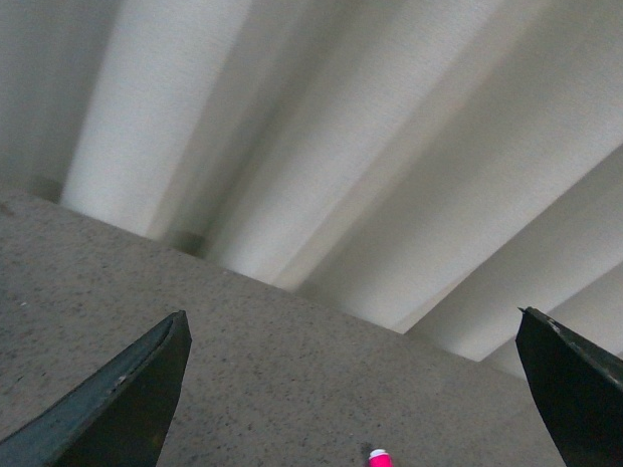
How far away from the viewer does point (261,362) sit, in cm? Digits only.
32.4
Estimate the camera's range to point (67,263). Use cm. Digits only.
28.6
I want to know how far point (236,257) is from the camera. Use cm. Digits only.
39.3
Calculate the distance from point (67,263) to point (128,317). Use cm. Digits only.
5.9
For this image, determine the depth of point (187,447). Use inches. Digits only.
9.5
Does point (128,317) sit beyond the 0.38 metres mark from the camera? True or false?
false
